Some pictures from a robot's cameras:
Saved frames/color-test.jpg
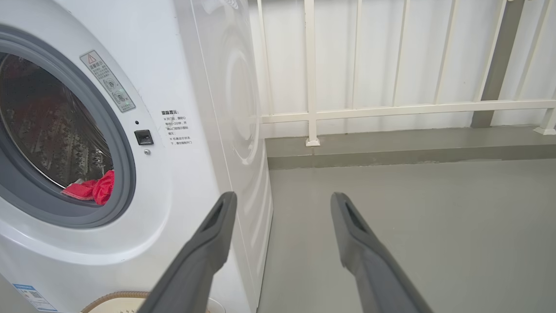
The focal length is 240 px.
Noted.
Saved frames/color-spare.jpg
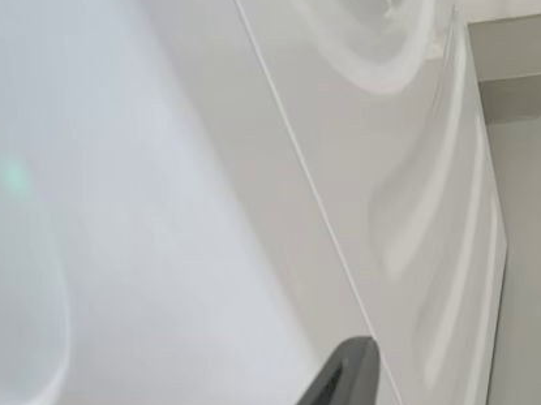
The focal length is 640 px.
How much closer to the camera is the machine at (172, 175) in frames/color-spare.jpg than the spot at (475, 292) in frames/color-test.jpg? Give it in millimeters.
310 mm
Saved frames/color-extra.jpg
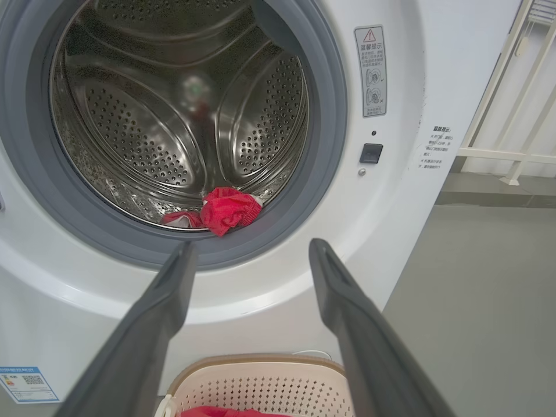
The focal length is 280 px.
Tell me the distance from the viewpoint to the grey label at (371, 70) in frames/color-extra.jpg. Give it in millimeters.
287 mm
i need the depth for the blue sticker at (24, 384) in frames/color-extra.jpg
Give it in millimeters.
381 mm
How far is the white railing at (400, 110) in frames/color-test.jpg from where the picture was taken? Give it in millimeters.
1238 mm
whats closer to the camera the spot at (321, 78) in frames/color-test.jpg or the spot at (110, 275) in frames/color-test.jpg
the spot at (110, 275) in frames/color-test.jpg
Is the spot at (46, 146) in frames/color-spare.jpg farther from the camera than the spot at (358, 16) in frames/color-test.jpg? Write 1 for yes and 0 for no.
0
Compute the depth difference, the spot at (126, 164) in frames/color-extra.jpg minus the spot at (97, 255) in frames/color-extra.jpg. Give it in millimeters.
309 mm
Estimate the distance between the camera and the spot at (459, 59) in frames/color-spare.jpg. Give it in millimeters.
591 mm
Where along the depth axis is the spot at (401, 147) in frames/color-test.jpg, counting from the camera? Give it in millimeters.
1181 mm
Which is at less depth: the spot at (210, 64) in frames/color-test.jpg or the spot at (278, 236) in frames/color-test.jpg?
the spot at (210, 64) in frames/color-test.jpg
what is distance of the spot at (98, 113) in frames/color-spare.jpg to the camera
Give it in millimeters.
232 mm
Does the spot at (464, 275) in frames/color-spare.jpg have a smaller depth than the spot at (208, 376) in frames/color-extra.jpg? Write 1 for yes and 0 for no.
0
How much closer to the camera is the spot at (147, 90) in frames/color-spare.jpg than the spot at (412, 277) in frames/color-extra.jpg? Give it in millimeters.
697 mm
